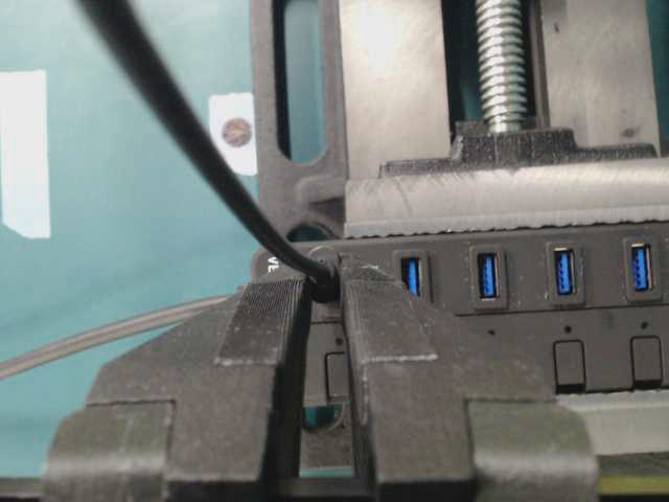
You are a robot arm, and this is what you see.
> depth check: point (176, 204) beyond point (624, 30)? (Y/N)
Y.
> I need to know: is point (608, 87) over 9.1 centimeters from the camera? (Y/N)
Y.
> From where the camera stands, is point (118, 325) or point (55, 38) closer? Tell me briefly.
The closer one is point (118, 325).
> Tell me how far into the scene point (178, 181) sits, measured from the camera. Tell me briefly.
Maybe 24.9 centimeters.
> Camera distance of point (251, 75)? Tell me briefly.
25.0 centimeters from the camera.
